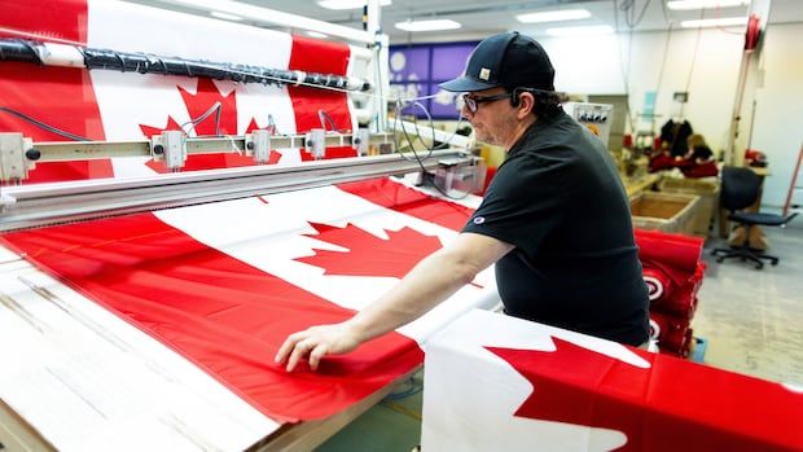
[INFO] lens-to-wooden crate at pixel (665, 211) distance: 15.7 feet
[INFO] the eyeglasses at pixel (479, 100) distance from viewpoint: 5.2 feet
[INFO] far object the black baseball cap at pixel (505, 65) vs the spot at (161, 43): the spot at (161, 43)
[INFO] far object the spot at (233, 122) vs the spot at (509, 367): the spot at (233, 122)
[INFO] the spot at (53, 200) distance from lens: 5.1 feet
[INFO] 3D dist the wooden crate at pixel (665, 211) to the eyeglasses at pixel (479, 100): 12.1 feet
